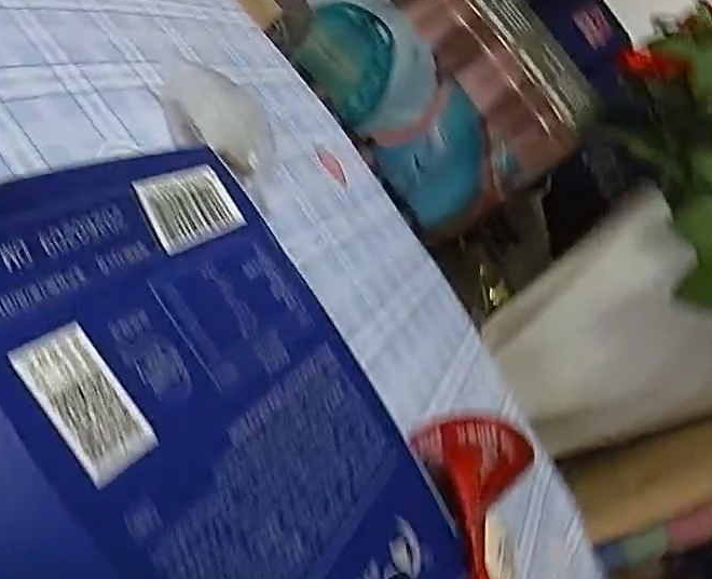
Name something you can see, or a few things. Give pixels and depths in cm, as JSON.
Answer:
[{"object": "blue coffee box", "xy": [162, 415], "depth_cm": 12.6}]

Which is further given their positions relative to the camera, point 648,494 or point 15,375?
point 648,494

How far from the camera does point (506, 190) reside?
1.485ft

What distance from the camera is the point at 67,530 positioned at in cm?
9.5

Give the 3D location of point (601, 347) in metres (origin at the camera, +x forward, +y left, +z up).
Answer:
(0.447, -0.175, -0.033)

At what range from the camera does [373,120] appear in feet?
1.469

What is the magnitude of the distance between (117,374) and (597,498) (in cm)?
44.5

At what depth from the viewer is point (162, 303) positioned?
0.144 m

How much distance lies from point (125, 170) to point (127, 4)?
198 mm

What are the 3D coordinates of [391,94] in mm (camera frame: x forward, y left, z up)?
(440, -29, 131)

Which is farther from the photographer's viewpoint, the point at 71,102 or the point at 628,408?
the point at 628,408

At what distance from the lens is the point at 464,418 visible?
0.231 meters

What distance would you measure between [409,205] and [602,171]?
247mm

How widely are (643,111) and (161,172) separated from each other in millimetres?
429

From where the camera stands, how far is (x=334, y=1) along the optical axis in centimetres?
44.1

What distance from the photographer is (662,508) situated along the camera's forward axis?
0.429 metres

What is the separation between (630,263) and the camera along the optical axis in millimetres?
436

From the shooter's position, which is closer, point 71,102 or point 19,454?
point 19,454
